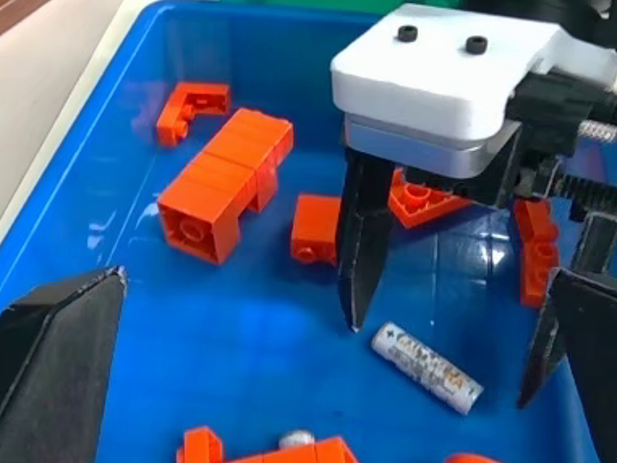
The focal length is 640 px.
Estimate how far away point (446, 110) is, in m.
0.149
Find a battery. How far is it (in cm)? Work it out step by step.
Position in the image: (428, 368)
Edge pixels: (378, 333), (473, 400)
Span in pixels = √((473 − 378)² + (400 − 333)²) = 116 px
Physical span ≈ 4.2 cm
Distance from the camera = focal length × physical span / span in pixels = 640 × 4.2 / 116 = 23.2 cm
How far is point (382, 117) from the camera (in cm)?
16.1
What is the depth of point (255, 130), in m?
0.296
